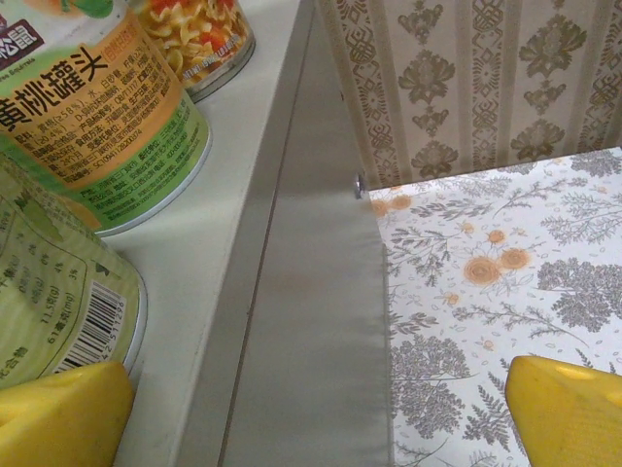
What's the left-right and up-down distance between where the gripper is pointing and the green can at 49,283? Answer: 60 mm left, then 26 mm up
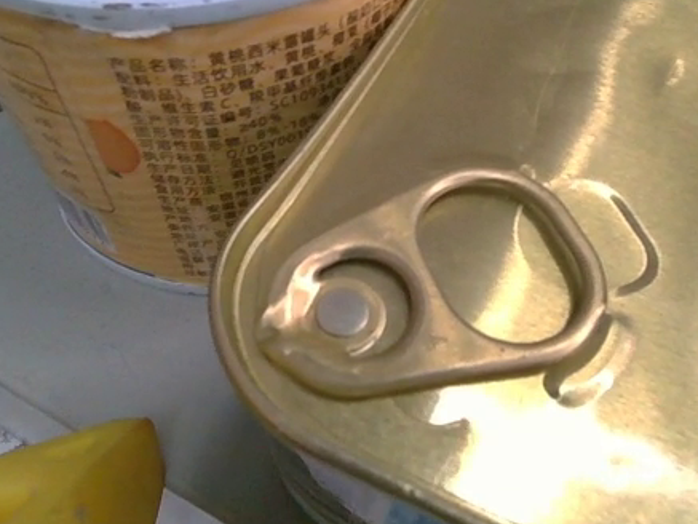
What's the left-right and up-down distance between where the gripper is pointing and the gold tin at 531,264? Answer: 15 mm right, then 39 mm up
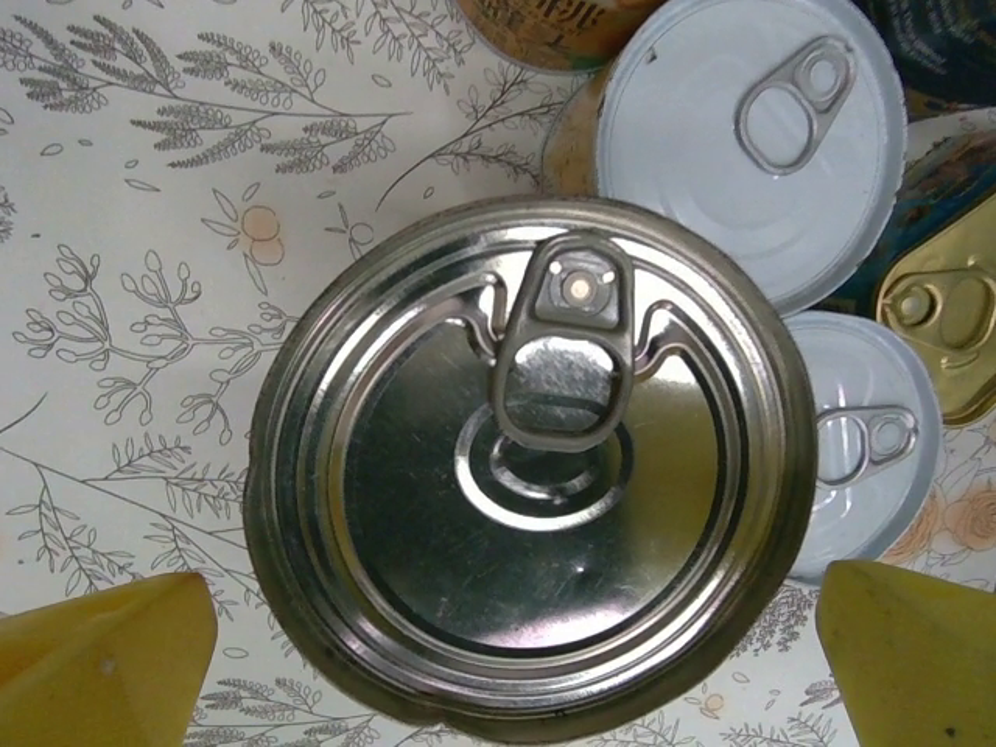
What's the left-right and up-down distance between where the gripper is pointing and the can at 537,467? Answer: 3 mm right, then 20 mm up
